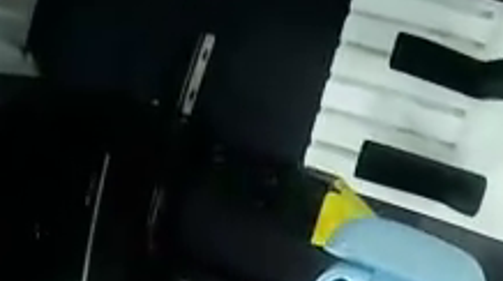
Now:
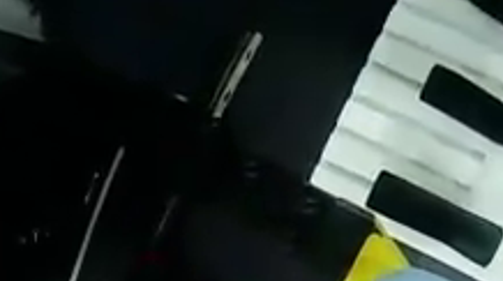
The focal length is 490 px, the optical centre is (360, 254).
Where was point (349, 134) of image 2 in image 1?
[334, 113]
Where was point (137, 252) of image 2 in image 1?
[133, 241]
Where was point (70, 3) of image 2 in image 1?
[60, 40]
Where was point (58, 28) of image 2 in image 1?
[50, 63]
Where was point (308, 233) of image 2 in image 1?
[274, 201]
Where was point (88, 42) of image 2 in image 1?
[87, 69]
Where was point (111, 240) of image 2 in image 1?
[111, 235]
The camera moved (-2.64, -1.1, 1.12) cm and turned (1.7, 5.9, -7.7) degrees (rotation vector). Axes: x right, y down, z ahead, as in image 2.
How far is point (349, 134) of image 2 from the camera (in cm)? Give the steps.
Match in image 1: (334, 113)
Lens distortion: small
Without the rotation = (334, 113) rotated by (-1.7, -5.9, 7.7) degrees = (302, 122)
Disparity in x = 302 - 349 = -47 px
Pixels from centre = 302 - 360 = -58 px
Depth = (focal length × move right - pixels from centre × move ahead) / disparity = (490 × (-2.64) - (-58) × 1.12) / (-47) = (-1293.6 - (-64.96)) / (-47) = -1228.64 / (-47) = 26.1 cm
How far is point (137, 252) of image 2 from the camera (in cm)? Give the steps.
Match in image 1: (133, 241)
Lens distortion: too large to triangulate
Estimated depth ≈ 14.1 cm
